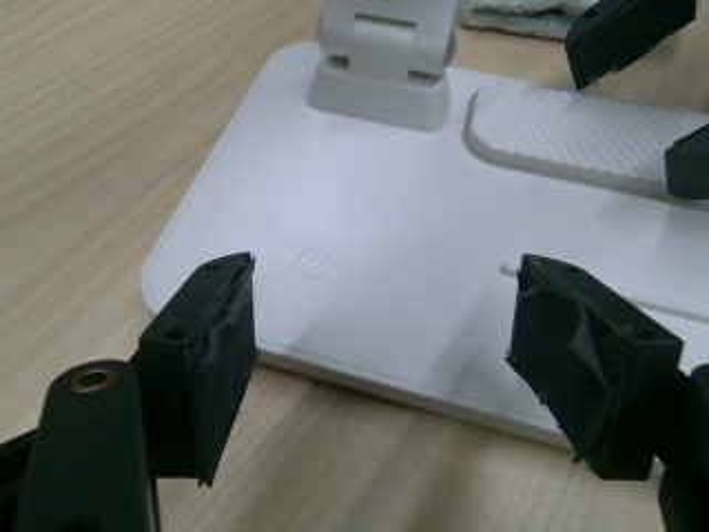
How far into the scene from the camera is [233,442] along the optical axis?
115 mm

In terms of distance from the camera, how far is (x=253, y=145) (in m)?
0.155

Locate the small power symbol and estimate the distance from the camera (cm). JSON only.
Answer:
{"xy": [315, 264], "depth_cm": 13.0}

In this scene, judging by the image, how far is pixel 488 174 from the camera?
152mm

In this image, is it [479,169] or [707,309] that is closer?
[707,309]

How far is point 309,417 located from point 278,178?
7.2 centimetres

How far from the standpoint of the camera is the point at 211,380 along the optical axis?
71mm

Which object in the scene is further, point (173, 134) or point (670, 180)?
point (173, 134)

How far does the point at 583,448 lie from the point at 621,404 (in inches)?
0.46

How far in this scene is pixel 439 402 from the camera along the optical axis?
0.115 meters

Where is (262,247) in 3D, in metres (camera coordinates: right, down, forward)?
(-0.025, -0.005, 0.133)

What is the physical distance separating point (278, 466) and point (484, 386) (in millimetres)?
52

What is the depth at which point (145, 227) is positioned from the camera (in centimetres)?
15.1

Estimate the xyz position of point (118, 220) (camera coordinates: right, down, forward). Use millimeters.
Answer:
(-76, -15, 152)

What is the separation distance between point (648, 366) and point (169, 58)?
8.20 inches

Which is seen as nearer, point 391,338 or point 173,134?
point 391,338

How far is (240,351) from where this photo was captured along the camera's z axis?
8.4 centimetres

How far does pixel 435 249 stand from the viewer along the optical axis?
135 mm
